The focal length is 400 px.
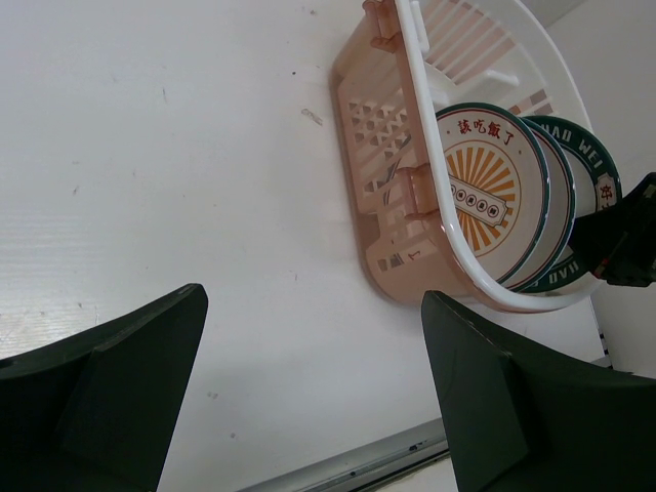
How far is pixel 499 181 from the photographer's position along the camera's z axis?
1.290ft

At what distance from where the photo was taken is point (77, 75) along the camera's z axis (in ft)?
1.18

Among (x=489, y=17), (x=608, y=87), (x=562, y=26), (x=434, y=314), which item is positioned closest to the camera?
(x=434, y=314)

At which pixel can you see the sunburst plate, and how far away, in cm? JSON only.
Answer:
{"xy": [482, 195], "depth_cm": 40.8}

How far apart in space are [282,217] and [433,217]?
16.8 cm

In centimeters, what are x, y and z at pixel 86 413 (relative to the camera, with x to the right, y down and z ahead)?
(-4.7, 3.2, 7.8)

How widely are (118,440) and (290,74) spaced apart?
1.573 ft

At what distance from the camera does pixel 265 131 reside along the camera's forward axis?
448 mm

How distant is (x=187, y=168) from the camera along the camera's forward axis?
0.39m

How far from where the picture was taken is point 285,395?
389mm

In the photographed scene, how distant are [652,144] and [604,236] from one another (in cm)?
51.6

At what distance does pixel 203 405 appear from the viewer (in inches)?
13.69

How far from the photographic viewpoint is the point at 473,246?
41.2 cm

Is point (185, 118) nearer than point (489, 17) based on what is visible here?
Yes

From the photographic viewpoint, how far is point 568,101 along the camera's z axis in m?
0.55

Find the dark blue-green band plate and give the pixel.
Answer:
[600, 183]

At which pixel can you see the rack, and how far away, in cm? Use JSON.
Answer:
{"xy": [412, 246], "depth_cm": 38.5}

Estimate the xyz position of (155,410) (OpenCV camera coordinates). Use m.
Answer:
(-0.047, 0.044, 0.109)

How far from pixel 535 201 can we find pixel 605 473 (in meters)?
0.34

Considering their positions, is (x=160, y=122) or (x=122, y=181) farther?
(x=160, y=122)
